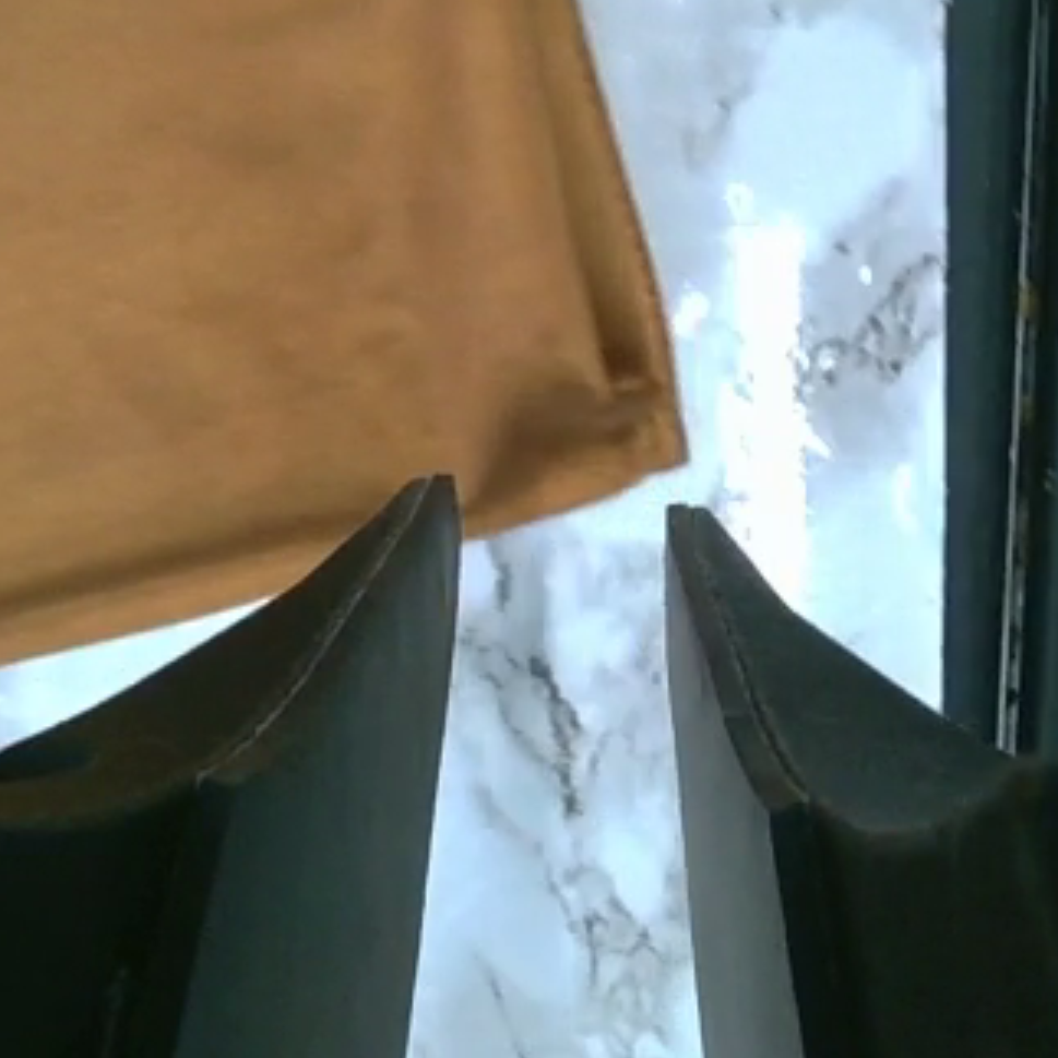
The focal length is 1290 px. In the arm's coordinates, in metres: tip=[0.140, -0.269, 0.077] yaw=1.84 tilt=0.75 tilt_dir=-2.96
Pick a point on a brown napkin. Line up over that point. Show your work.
Brown napkin: at (83, 158)
Where the gripper would land: (537, 441)
Error right in the image ≈ -0.068 m
Error up in the image ≈ 0.046 m
Image right, in the arm's axes = (cos(yaw), sin(yaw)) = (cos(1.84), sin(1.84)) = (-0.266, 0.964)
Image up, in the arm's axes = (-sin(yaw), cos(yaw)) = (-0.964, -0.266)
Move = error right × image right + error up × image up = -0.068 × (-0.266, 0.964) + 0.046 × (-0.964, -0.266) = (-0.026, -0.078) m
New position = tip + move = (0.140, -0.269) + (-0.026, -0.078) = (0.114, -0.347) m
Length of the move = √((-0.026)² + (-0.078)²) = 0.082 m
Lined up before the move (within 0.02 m)? 0.082 ≥ 0.02, so no
